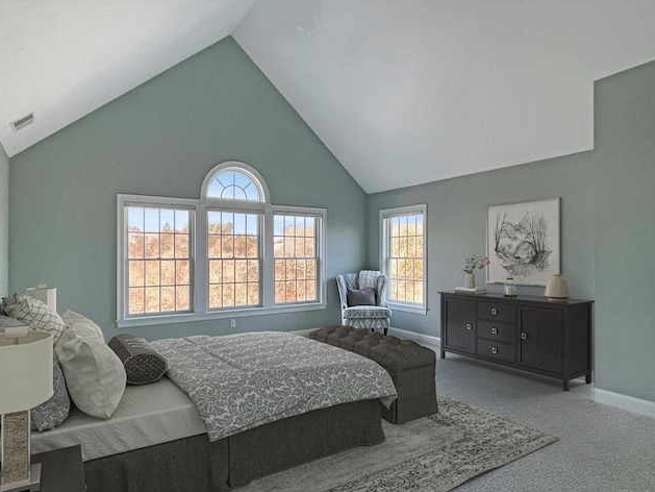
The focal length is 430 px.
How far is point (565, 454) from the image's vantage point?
9.42 feet

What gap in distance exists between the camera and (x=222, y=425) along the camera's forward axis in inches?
90.9

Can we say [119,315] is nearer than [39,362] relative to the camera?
No

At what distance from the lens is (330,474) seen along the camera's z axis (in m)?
2.61

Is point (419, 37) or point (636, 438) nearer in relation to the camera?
point (636, 438)

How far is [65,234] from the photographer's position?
503 centimetres

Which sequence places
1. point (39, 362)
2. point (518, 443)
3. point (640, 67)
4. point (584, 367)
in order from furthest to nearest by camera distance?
point (584, 367) > point (640, 67) > point (518, 443) > point (39, 362)

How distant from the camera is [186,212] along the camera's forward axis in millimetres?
5837

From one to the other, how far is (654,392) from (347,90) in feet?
15.7

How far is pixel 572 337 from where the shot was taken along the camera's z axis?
4234 millimetres

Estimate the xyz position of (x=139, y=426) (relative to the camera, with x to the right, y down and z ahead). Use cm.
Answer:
(-96, 92, 216)

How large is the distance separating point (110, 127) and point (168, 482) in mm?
4481

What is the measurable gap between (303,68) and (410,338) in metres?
4.38

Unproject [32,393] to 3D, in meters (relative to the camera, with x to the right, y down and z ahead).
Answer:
(-0.94, 0.47, 1.35)

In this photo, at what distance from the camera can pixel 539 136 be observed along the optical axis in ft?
15.8

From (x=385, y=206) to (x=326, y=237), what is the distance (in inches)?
45.3

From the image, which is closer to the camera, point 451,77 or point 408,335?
point 451,77

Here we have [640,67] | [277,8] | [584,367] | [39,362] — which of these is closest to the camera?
[39,362]

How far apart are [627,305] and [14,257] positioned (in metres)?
6.21

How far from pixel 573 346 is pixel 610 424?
976 millimetres

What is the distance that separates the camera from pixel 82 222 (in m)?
5.12

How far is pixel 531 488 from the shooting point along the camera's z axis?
247 centimetres

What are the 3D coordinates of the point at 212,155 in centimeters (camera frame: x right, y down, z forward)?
(-161, -127, 598)
